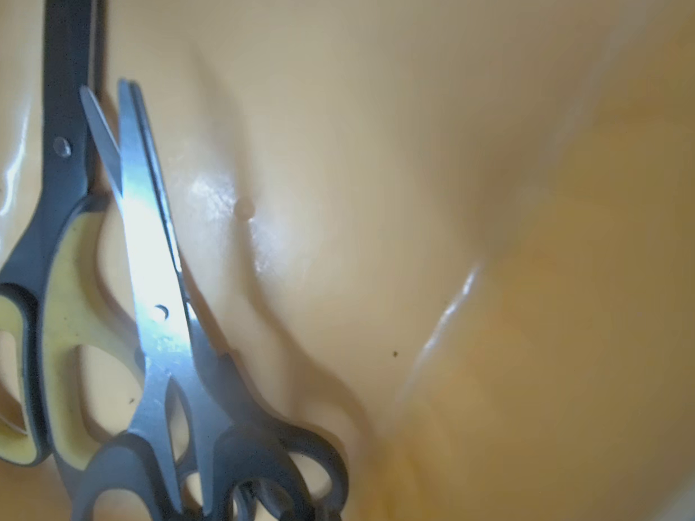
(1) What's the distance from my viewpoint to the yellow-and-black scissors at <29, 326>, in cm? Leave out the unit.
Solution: 10.9
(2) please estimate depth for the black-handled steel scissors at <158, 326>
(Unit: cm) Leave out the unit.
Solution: 9.5
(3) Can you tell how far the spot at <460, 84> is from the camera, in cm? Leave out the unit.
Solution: 10.4
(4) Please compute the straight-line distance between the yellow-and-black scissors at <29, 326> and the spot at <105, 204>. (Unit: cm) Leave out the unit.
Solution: 4.5
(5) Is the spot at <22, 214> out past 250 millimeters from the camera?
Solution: nope
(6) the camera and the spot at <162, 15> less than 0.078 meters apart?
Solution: nope
